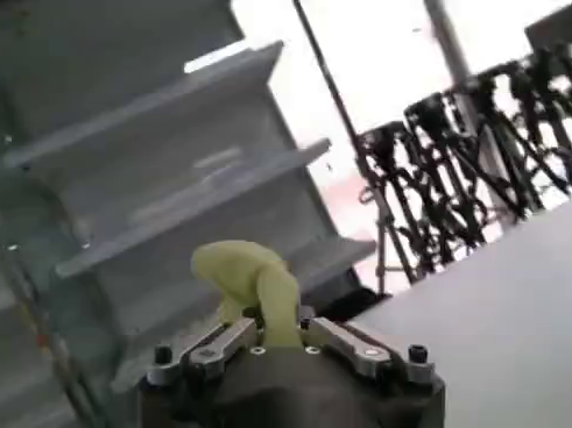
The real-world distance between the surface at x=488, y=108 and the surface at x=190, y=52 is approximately 122.7 cm.
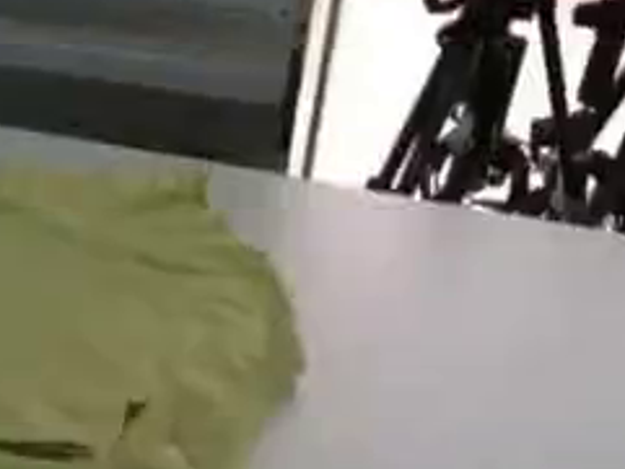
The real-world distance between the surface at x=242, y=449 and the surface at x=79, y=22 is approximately 106.9 cm.
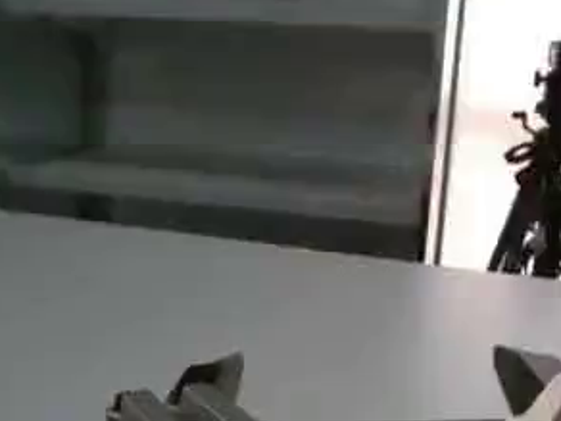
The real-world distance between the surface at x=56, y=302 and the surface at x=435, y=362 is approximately 32.0 cm.
